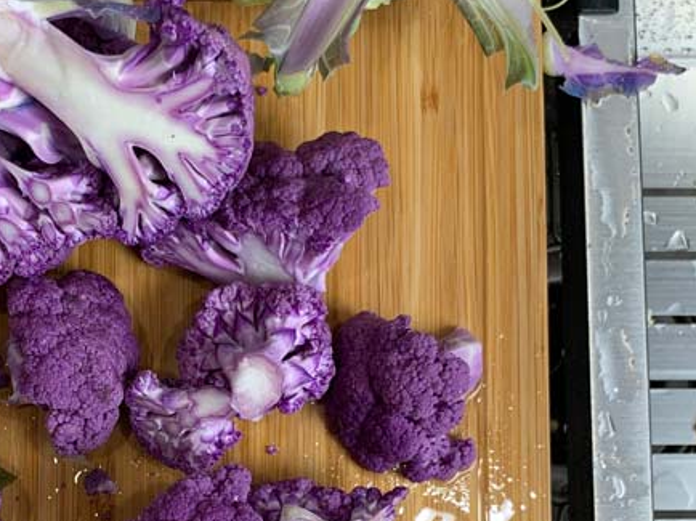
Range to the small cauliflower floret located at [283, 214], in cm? About 50.4 cm.
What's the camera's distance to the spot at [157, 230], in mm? Roughly 501 mm.
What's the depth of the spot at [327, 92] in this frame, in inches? Roughly 20.9 in from the viewpoint.
